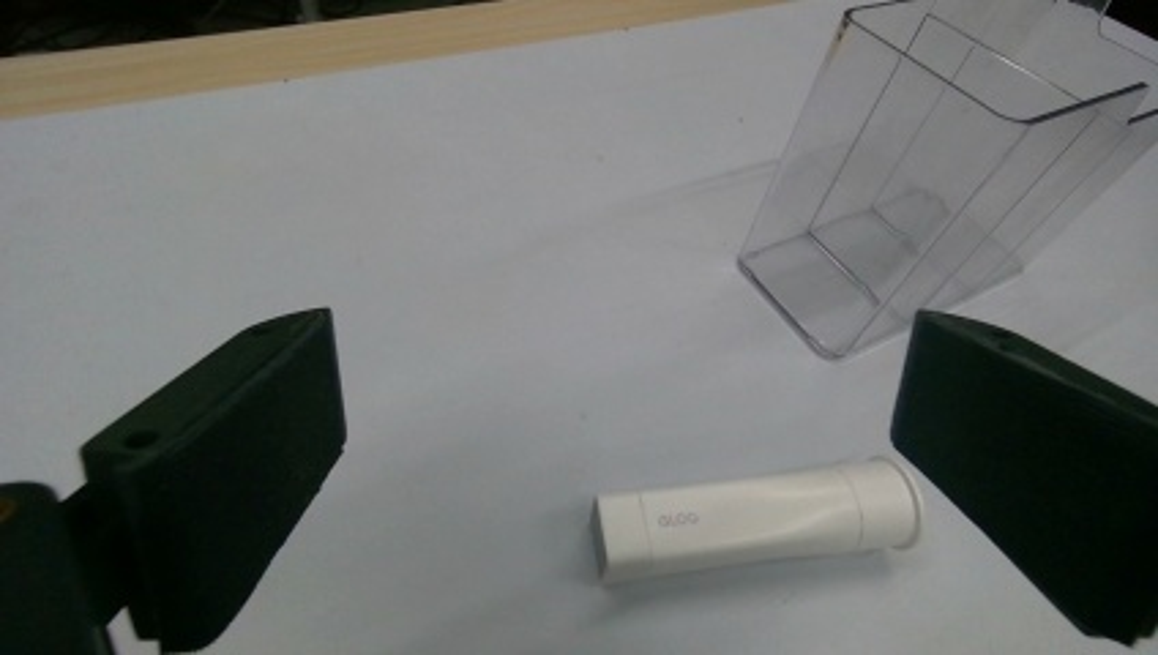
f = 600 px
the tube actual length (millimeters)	90
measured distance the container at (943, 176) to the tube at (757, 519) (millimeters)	108
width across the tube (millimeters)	22
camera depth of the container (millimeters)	164
